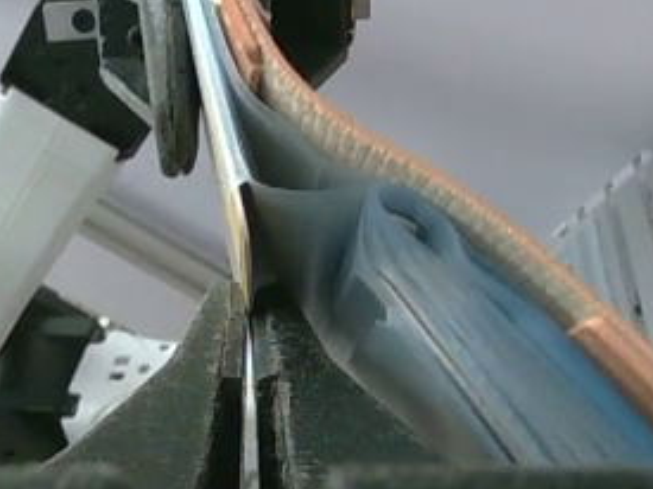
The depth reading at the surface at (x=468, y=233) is 10.6 cm.
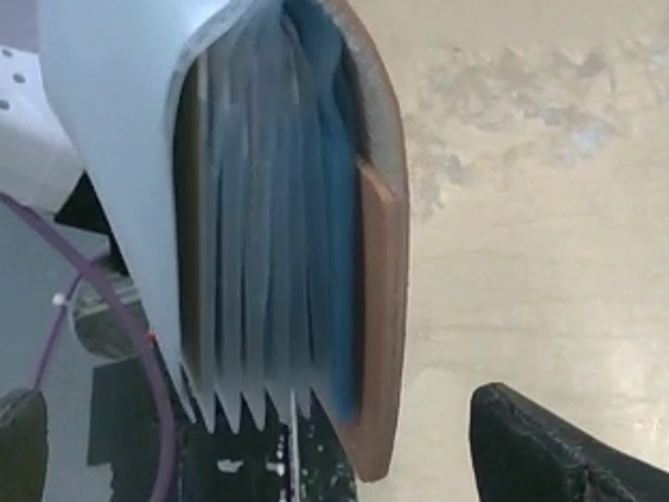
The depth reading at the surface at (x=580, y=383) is 41.2 cm.
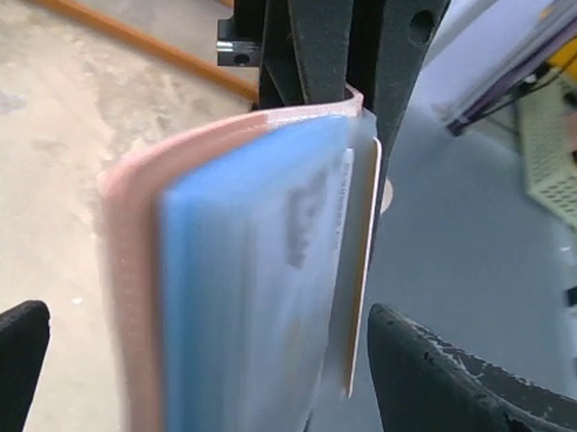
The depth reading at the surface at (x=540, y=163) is 95.6 cm.
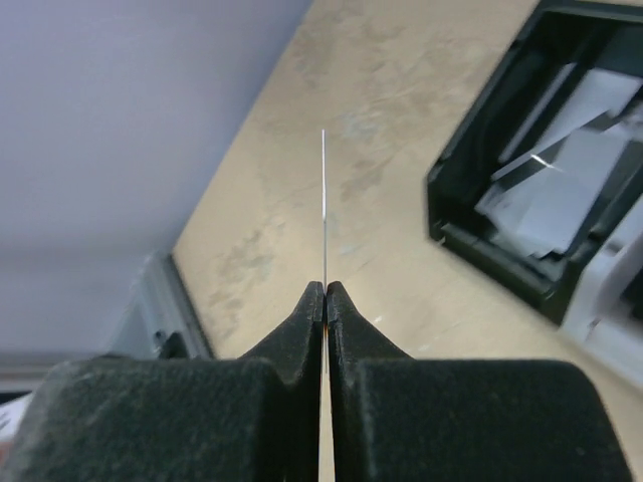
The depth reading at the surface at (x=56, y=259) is 65.9 cm.
